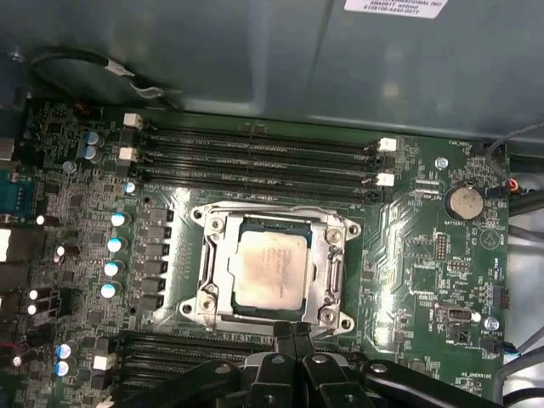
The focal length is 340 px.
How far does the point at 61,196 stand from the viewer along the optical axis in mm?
203

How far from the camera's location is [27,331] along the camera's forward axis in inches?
7.65

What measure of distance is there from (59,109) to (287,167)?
0.15 m

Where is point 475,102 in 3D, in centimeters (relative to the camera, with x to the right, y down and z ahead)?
(10.1, -5.2, 16.5)

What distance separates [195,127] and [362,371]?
0.524 ft

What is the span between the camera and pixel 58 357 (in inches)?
7.41

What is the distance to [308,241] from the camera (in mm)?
198

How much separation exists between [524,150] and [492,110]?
0.07 meters

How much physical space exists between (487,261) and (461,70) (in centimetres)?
12.3

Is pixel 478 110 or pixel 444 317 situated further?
pixel 444 317

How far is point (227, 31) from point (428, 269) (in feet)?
0.56

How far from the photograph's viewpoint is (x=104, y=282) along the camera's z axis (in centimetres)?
19.8

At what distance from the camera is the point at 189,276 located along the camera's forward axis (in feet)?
0.65

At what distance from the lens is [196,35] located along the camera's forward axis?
0.448ft

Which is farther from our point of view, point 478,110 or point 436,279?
point 436,279

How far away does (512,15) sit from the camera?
105 millimetres

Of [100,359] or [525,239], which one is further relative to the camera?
[525,239]

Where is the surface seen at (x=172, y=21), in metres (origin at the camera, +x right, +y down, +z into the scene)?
(-0.038, -0.072, 0.129)

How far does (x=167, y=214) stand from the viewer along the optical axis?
197 mm

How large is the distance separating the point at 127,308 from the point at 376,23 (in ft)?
0.63

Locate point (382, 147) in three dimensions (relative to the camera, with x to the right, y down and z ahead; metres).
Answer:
(0.064, -0.035, 0.193)
